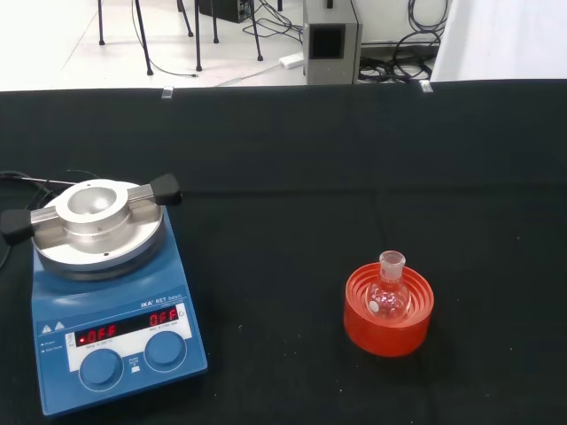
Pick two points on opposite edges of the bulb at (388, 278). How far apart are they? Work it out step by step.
Physical size ≈ 7.3 cm
Opposite edges: (388, 251), (388, 320)
Size in the image = 320 - 251 = 69 px
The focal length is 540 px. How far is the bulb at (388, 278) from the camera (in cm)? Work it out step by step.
Depth = focal length × physical size / size in the image = 540 × 7.3 / 69 = 57.1 cm
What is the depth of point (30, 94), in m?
1.036
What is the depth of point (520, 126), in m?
0.956
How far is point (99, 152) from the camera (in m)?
0.888
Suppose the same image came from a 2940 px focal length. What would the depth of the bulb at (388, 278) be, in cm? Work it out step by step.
Depth = focal length × physical size / size in the image = 2940 × 7.3 / 69 = 311.0 cm
